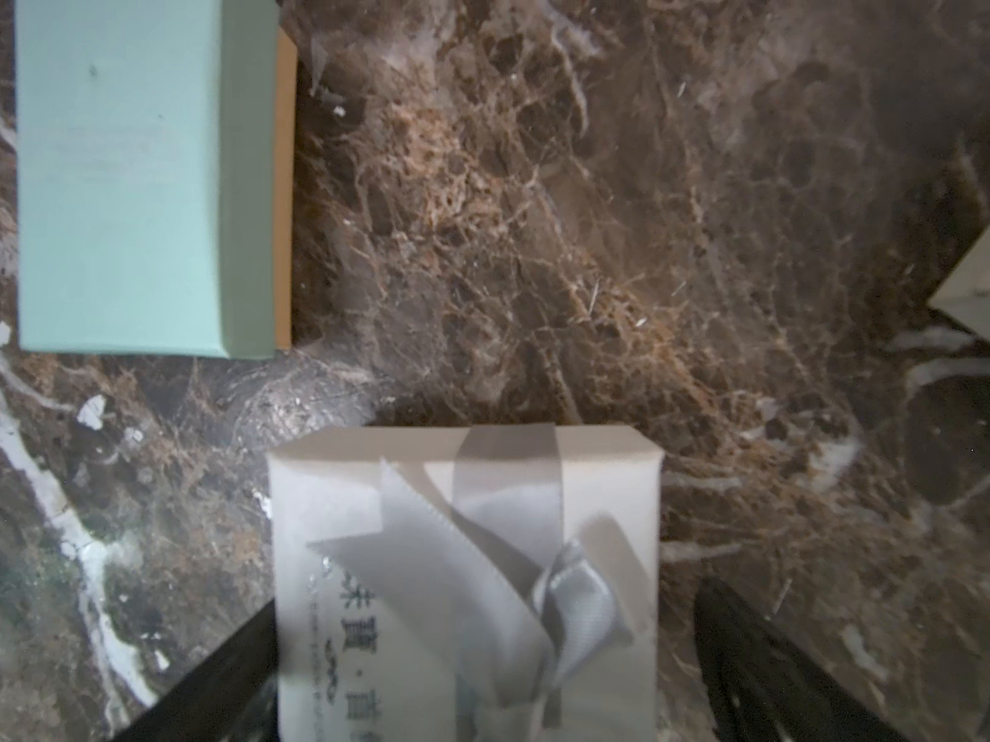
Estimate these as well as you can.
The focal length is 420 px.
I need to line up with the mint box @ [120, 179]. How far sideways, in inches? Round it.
3 inches to the left
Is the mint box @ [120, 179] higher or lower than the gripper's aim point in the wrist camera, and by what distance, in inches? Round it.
3 inches up
